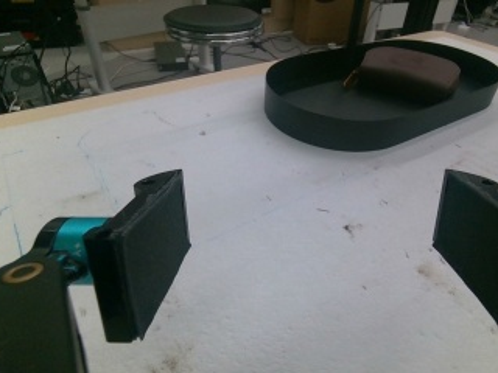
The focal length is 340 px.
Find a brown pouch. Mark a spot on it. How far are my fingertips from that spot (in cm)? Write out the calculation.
Where the fingertips would meet: pixel (310, 208), depth ≈ 11.4 cm
Brown pouch: pixel (408, 73), depth ≈ 36.9 cm
Forward = object depth - fingertip depth = 36.9 - 11.4 = 25.5 cm
Right of the fingertips ≈ 12.9 cm
Down from the fingertips ≈ -13.1 cm
Distance = √(forward² + right² + down²) = √(25.5² + 12.9² + (-13.1)²) = 31.4 cm
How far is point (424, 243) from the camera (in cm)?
21.3
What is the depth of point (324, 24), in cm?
260.7
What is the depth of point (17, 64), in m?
1.241
